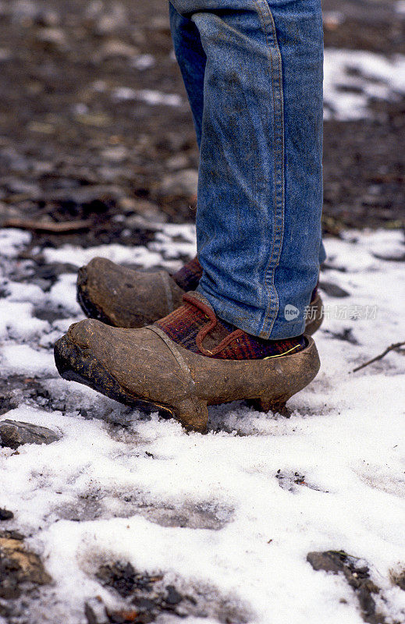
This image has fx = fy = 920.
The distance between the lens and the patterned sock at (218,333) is 41.0 inches.
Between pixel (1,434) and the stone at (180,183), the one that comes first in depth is pixel (1,434).
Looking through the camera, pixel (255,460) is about 39.1 inches away.
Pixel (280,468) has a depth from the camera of 39.0 inches.
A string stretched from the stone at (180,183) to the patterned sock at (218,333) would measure 26.7 inches.
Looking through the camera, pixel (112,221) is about 58.3 inches away.
